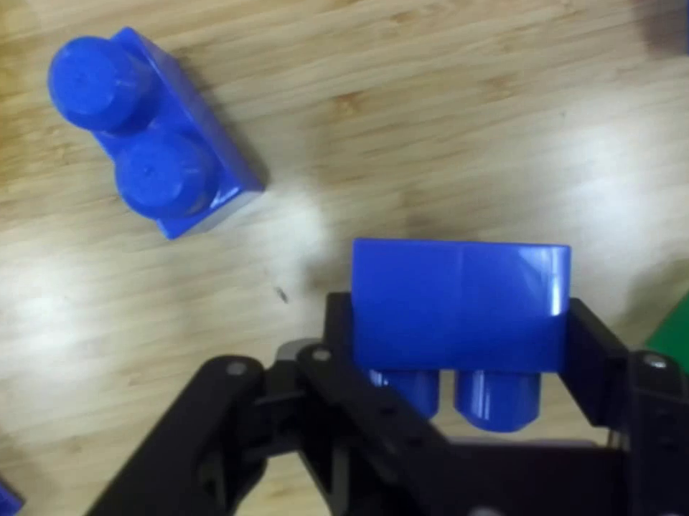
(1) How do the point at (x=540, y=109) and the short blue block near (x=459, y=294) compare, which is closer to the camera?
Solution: The short blue block near (x=459, y=294).
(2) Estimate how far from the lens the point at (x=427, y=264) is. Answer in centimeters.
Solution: 15 cm.
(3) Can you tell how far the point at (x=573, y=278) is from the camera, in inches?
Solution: 8 in.
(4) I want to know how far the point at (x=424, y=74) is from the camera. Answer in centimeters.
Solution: 20 cm.
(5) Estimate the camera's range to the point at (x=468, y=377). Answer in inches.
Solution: 6 in.
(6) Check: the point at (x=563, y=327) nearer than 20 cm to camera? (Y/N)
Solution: Y.
